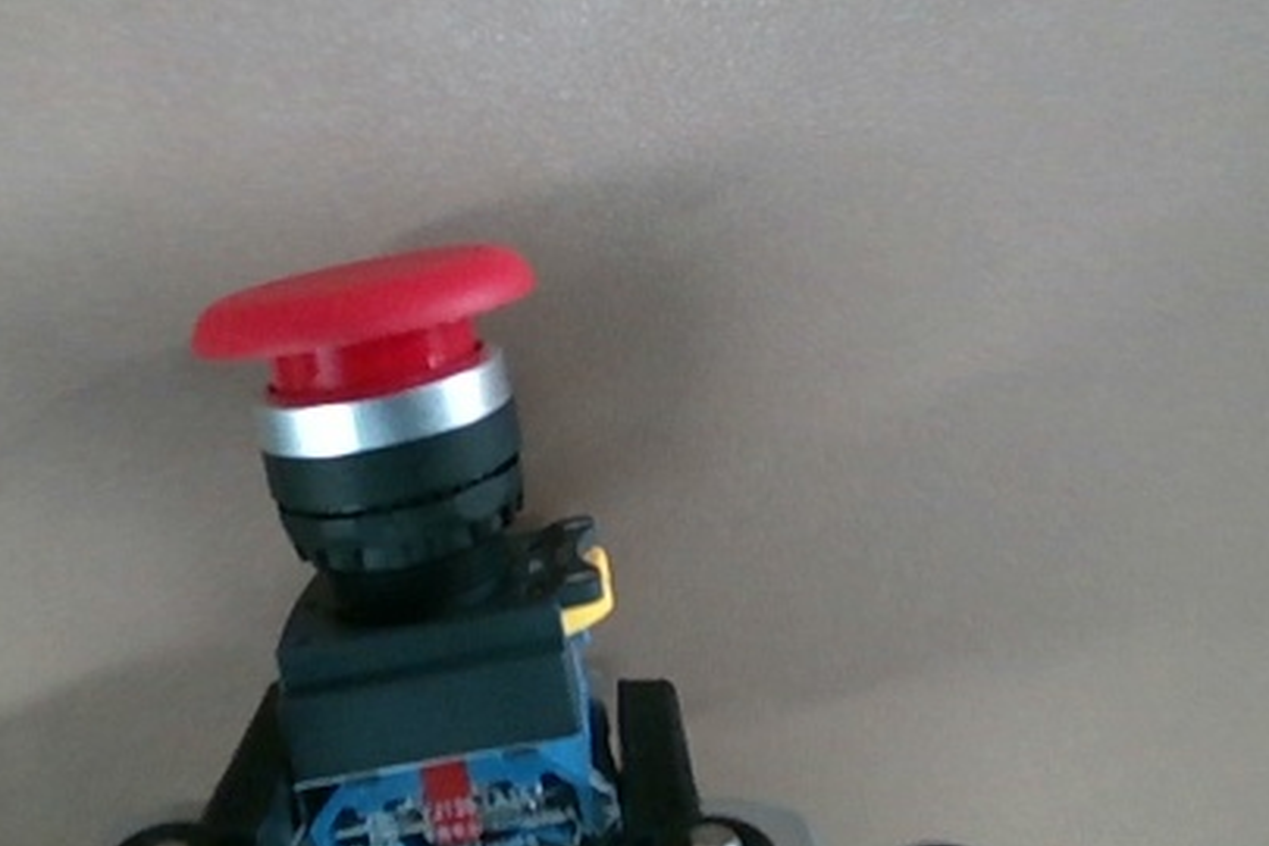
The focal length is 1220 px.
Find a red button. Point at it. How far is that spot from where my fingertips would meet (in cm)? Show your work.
Where the fingertips would meet: at (469, 744), depth: about 16.4 cm
Red button: at (377, 327), depth: about 13.1 cm
Ahead = object depth - fingertip depth = 13.1 - 16.4 = -3.3 cm
Right of the fingertips: about -0.8 cm
Down from the fingertips: about -5.7 cm
Straight-line distance = sqrt(ahead^2 + right^2 + down^2) = sqrt((-3.3)^2 + (-0.8)^2 + (-5.7)^2) = 6.6 cm
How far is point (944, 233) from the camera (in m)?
0.168
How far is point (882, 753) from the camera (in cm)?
18.0
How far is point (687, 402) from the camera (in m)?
0.171
